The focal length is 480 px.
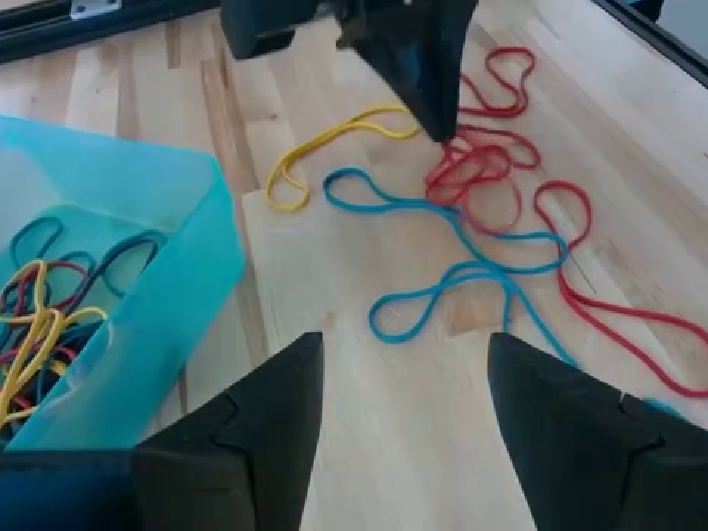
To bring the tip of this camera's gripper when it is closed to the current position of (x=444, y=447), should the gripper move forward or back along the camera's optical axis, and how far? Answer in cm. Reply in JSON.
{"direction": "forward", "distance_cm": 9.3}

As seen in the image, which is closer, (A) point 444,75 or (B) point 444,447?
(B) point 444,447

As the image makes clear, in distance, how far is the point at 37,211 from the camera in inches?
12.85

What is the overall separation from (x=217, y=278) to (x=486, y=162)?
17.7 cm

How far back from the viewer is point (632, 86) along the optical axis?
32.5cm

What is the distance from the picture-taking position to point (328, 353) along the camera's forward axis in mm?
236

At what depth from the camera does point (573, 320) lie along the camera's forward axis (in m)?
0.228

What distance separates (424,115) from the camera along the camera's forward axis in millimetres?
259

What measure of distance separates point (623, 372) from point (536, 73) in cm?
23.5

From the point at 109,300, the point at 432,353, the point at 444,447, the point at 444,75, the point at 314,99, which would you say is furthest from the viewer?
the point at 314,99

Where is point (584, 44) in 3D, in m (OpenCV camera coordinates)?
(0.177, -0.169, 0.361)

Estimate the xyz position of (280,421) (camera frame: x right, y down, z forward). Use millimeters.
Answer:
(-11, 23, 69)

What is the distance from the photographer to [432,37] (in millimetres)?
243

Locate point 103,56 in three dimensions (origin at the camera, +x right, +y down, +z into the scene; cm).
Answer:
(-23.5, -19.6, 45.2)

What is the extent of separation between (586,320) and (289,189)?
0.190 meters

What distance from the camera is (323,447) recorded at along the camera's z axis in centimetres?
21.0

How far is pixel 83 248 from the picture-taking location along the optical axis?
11.83 inches

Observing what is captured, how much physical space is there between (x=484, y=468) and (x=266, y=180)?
21.8cm

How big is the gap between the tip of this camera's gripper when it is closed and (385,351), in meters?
0.125

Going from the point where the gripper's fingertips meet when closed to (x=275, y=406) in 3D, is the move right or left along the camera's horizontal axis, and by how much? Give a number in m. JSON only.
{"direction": "left", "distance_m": 0.024}

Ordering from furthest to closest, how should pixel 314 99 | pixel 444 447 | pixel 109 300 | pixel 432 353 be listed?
pixel 314 99 > pixel 109 300 > pixel 432 353 > pixel 444 447

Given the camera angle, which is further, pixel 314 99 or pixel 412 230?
pixel 314 99

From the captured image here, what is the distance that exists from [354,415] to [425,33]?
0.623 ft

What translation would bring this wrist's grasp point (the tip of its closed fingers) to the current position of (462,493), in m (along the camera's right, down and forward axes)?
(0.031, 0.072, 0.081)

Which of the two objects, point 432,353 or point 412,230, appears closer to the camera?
point 432,353

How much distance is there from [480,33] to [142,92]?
286mm

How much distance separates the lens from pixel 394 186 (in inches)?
11.73
